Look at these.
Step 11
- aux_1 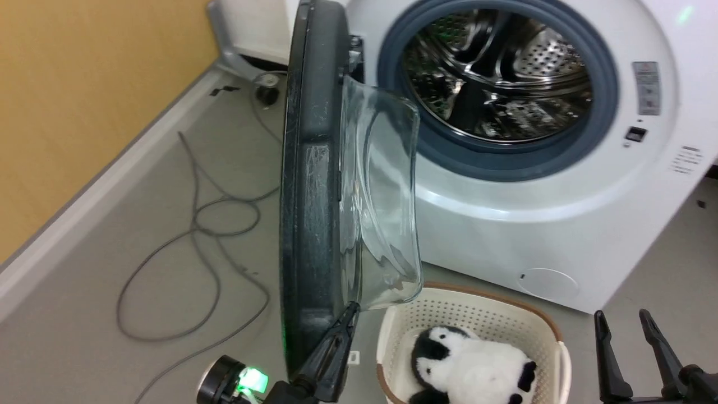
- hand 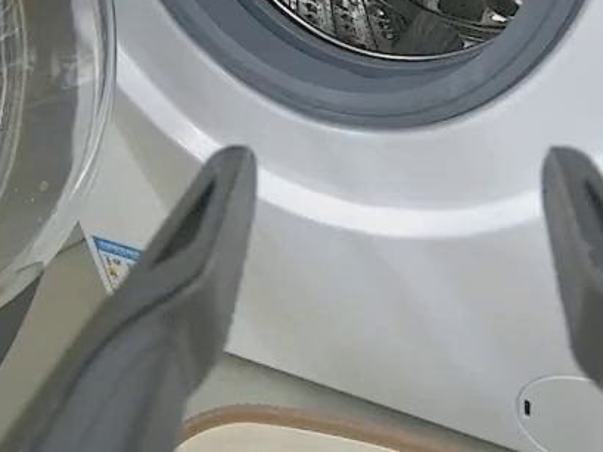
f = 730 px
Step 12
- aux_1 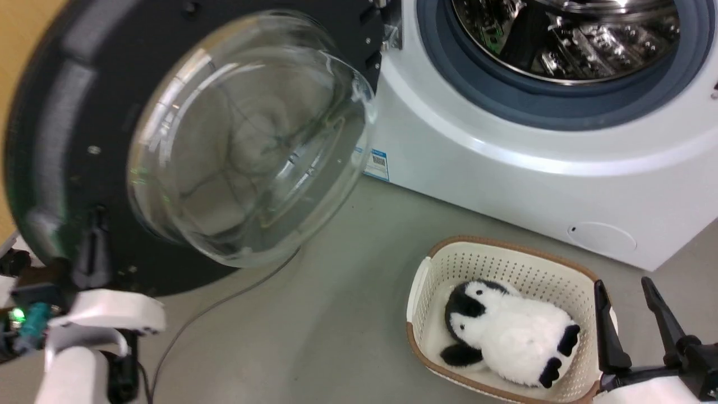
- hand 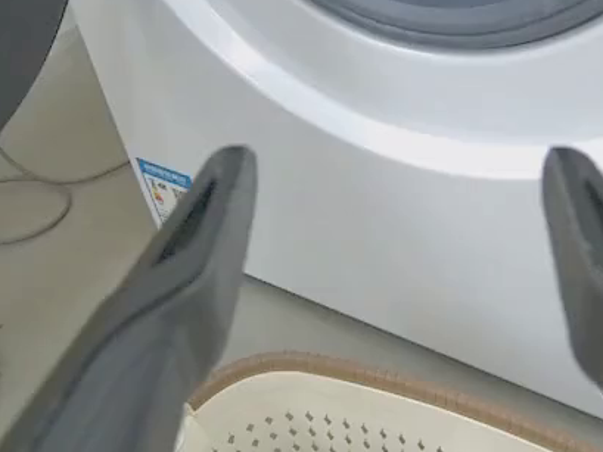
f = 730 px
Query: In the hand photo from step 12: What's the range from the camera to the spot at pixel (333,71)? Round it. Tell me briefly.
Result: 48 centimeters from the camera.
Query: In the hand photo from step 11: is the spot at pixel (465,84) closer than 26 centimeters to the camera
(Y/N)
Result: N.
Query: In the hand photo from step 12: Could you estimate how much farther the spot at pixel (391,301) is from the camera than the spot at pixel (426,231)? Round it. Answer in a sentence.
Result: The spot at pixel (391,301) is farther by 8 centimeters.
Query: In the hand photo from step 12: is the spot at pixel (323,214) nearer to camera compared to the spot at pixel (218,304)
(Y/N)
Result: N.
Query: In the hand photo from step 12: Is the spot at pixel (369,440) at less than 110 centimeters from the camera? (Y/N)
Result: Y.
